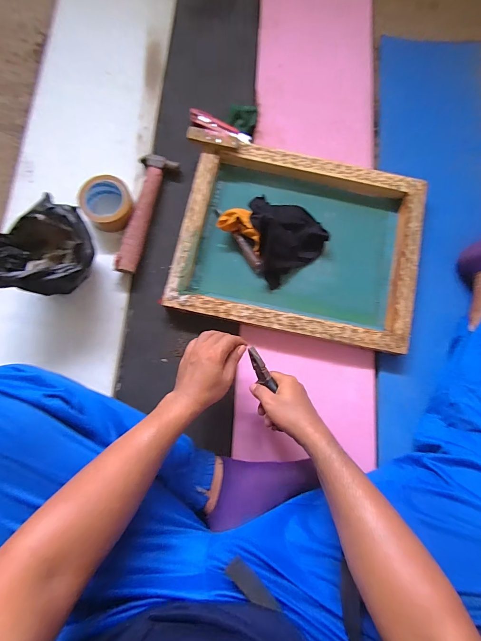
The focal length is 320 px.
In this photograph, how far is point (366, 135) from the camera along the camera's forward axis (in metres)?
0.699

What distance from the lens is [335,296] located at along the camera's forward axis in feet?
2.126

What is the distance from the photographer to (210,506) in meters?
0.513

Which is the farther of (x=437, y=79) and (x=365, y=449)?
(x=437, y=79)

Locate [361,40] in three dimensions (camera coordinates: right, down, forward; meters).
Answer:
(0.276, -0.640, 0.725)

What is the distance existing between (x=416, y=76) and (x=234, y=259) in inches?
23.45

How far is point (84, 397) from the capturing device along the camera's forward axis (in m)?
0.486

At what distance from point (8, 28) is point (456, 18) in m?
1.070

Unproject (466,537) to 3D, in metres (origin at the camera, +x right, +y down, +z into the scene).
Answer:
(0.303, 0.292, 0.427)

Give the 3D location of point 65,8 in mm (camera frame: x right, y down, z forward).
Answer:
(-377, -674, 686)

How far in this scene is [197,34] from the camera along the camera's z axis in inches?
28.69

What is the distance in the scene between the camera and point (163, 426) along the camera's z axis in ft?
1.413

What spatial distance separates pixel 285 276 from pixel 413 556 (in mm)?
466

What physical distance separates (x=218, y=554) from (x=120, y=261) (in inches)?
20.04

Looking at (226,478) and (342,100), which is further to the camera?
(342,100)

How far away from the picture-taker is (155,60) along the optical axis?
714mm

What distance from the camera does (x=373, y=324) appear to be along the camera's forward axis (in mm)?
638

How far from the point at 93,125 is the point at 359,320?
2.306ft

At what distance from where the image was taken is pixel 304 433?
0.457 m

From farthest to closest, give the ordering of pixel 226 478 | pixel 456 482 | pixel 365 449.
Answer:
pixel 365 449 > pixel 226 478 > pixel 456 482

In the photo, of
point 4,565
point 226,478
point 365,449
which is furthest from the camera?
point 365,449

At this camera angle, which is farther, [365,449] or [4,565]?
[365,449]

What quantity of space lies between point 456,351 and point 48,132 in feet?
3.031
